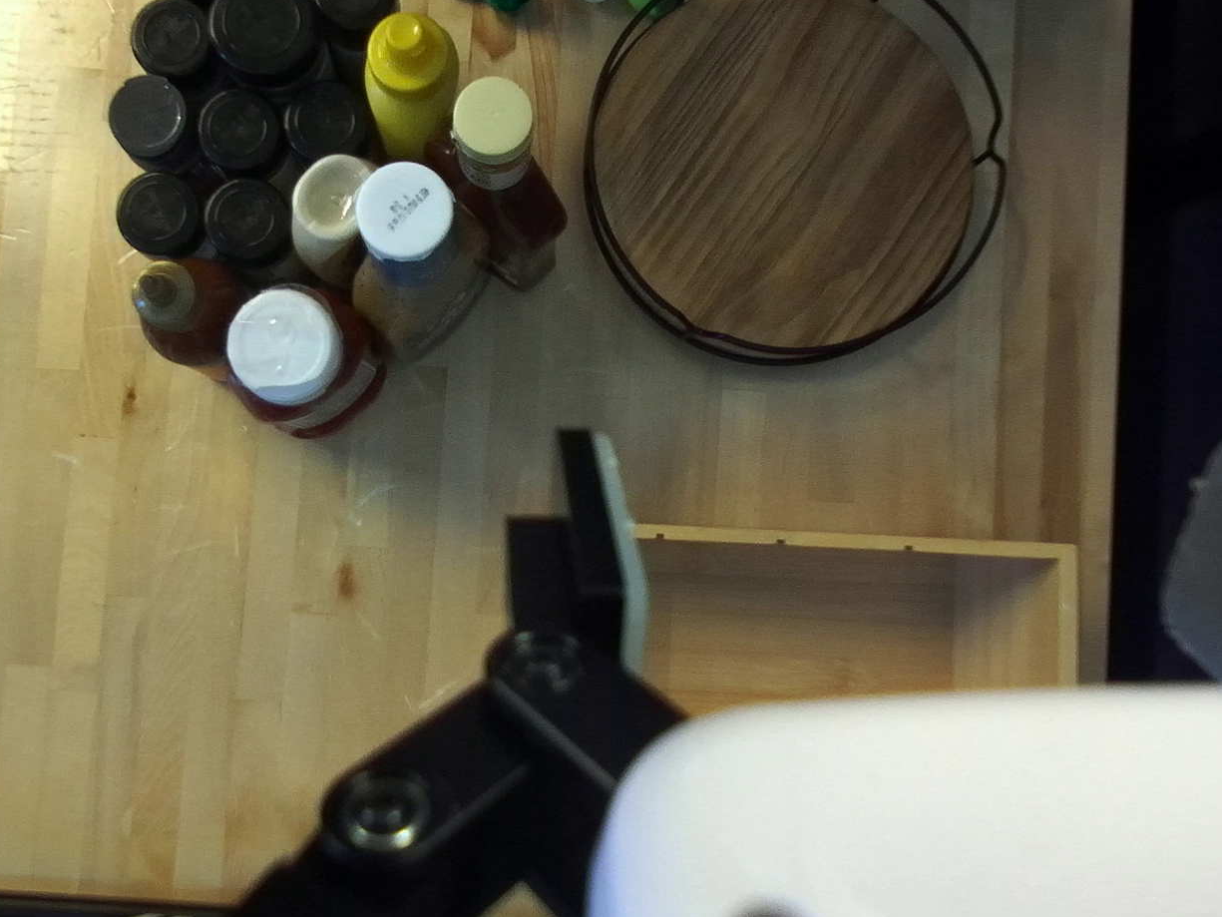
How wide do my fingers need to spread to hold the white lid seen at 282,340? Answer in a sentence.

To grasp the white lid seen at 282,340, the gripper must open about 5.5 centimeters.

What distance is the yellow bottle seen at 409,49 from the camera at? Answer in a sentence.

In this image, the depth of the yellow bottle seen at 409,49 is roughly 50.0 centimeters.

